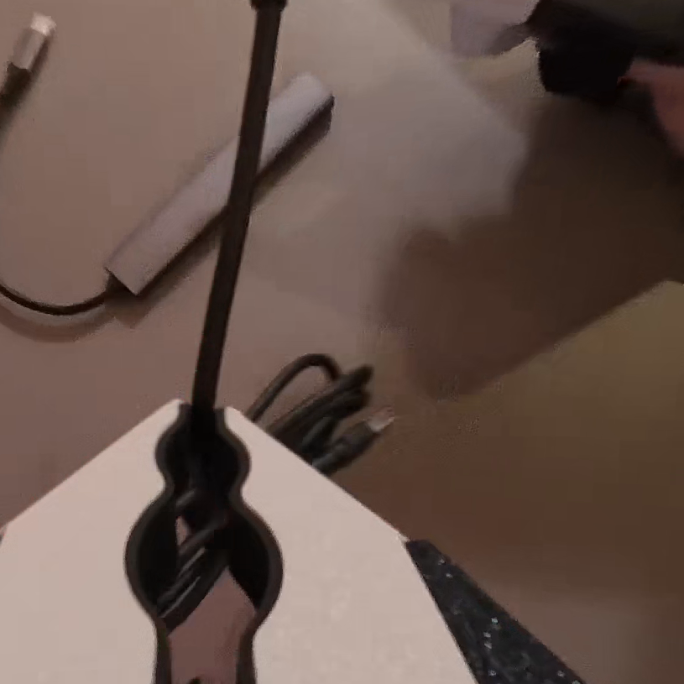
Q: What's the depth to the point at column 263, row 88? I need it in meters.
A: Around 0.154 m.
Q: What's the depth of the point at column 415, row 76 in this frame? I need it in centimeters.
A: I'd say 33.6 cm.
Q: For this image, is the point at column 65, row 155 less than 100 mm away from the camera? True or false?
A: False
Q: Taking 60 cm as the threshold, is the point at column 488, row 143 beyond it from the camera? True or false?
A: False
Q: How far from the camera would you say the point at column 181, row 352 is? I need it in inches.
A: That's 11.3 in.
